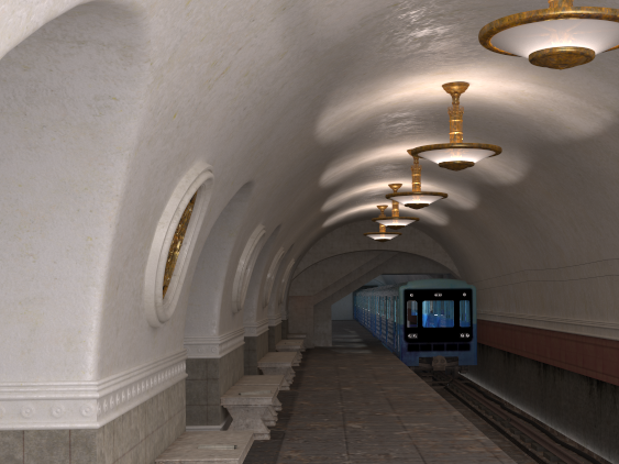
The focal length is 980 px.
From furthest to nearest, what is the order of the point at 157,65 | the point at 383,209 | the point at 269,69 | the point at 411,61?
1. the point at 383,209
2. the point at 411,61
3. the point at 269,69
4. the point at 157,65

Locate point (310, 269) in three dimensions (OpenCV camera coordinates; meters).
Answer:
(0.04, 1.20, 30.85)

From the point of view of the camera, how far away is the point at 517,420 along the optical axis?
18.7 m

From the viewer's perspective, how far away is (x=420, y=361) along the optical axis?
28.8 m

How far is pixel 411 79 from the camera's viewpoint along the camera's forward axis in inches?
406

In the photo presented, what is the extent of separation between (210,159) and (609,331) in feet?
30.3

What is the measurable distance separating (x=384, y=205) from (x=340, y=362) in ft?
13.8

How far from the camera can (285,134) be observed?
9.58m

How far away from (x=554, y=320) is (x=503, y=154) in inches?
192

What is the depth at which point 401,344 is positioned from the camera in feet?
87.7

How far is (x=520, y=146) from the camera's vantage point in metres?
13.6

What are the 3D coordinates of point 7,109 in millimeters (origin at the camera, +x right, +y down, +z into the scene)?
(-1462, -590, 4881)

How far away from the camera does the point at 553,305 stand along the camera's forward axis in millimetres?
18214

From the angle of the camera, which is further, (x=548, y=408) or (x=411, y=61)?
(x=548, y=408)

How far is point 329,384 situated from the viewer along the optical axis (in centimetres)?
1841

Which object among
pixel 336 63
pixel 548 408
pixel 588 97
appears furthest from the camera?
pixel 548 408

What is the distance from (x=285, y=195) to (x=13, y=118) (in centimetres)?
866

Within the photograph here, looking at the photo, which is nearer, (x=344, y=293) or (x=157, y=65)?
(x=157, y=65)

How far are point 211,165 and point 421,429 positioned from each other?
583 cm

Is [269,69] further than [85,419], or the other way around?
[269,69]

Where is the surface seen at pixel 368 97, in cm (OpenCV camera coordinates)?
(64, -144, 1053)

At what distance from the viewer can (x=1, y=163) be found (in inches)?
202

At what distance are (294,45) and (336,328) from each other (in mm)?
43930
